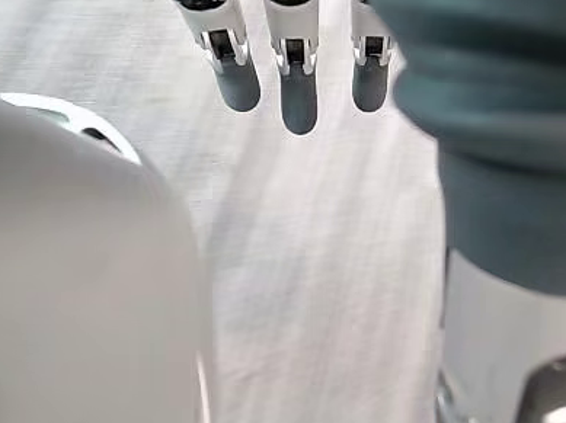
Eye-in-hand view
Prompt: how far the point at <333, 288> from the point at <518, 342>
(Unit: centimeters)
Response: ~57.3 cm

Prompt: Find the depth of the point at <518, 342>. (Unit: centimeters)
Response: ~6.4 cm

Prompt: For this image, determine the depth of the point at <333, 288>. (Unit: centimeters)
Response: ~62.9 cm

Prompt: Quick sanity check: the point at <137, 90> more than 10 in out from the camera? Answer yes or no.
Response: yes

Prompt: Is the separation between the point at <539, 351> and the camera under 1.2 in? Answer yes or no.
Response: no

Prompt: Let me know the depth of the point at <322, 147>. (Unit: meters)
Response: ~0.649 m

